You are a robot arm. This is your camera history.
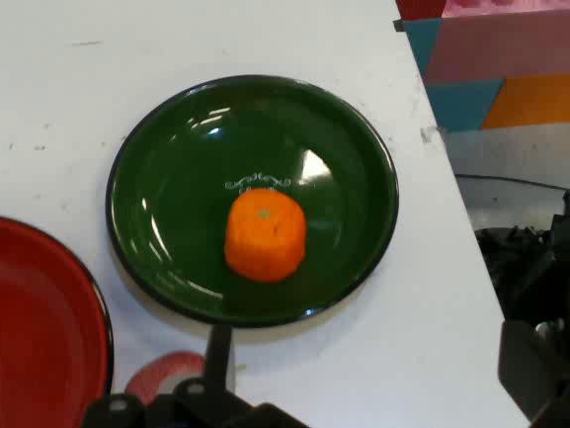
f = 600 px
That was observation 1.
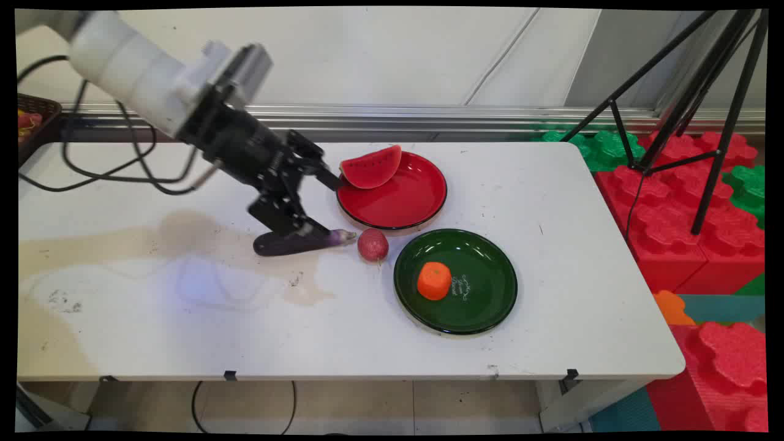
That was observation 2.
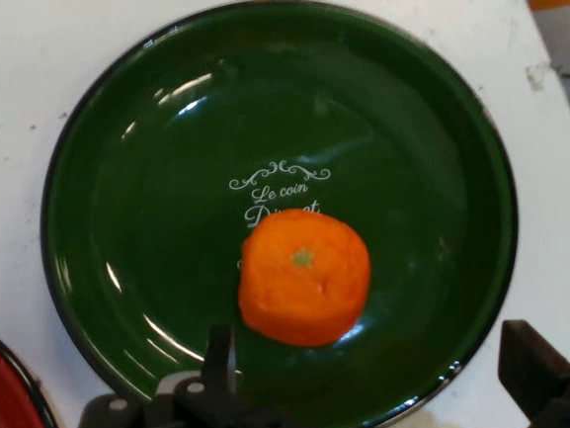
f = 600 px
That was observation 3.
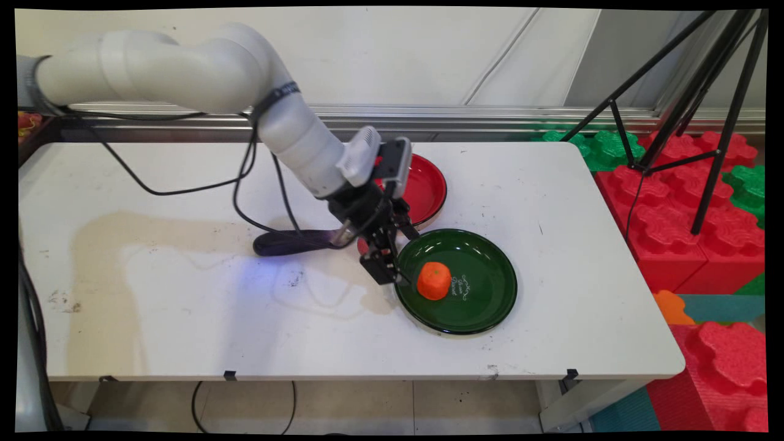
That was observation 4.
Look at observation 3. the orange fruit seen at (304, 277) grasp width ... 5.6cm
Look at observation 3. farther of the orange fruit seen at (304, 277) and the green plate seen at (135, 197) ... The green plate
